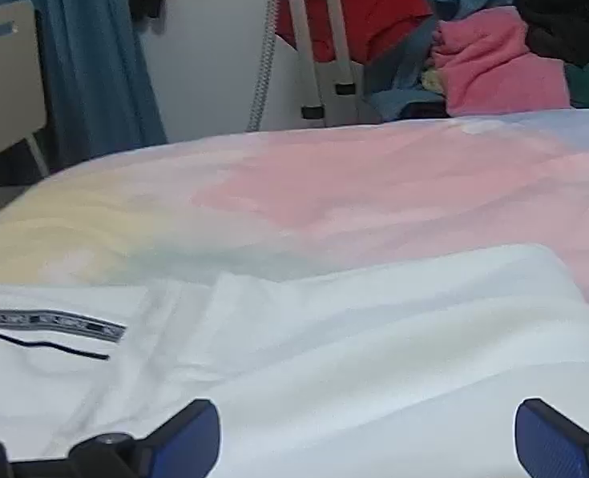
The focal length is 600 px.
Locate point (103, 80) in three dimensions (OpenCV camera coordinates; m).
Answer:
(-0.664, -0.546, 1.935)

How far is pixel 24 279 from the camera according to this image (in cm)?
55.4

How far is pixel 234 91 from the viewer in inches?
76.28

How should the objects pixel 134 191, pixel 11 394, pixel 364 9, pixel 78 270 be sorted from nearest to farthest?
1. pixel 11 394
2. pixel 78 270
3. pixel 134 191
4. pixel 364 9

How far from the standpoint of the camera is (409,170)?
579 mm

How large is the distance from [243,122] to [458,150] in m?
1.448

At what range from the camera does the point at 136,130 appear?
1.989 metres

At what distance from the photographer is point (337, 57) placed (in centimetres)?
139.3

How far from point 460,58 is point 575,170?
2.907 feet

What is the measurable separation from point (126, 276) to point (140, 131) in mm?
1579

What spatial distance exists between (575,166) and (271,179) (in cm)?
31.0

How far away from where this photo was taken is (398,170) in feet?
1.918

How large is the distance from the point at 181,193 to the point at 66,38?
1.580 metres

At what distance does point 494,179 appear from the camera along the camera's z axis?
525 millimetres

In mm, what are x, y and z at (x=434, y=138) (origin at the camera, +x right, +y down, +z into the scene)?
(150, -111, 627)

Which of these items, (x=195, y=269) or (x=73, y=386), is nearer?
(x=73, y=386)

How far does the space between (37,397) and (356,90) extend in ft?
4.035

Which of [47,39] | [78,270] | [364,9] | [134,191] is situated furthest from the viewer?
[47,39]

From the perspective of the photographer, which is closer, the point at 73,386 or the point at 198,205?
the point at 73,386

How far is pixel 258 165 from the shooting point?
2.191 feet

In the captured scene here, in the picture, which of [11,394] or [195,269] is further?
[195,269]

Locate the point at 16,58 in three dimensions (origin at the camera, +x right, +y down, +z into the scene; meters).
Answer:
(-0.772, -0.499, 1.460)

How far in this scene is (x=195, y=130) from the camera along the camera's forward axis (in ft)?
6.703
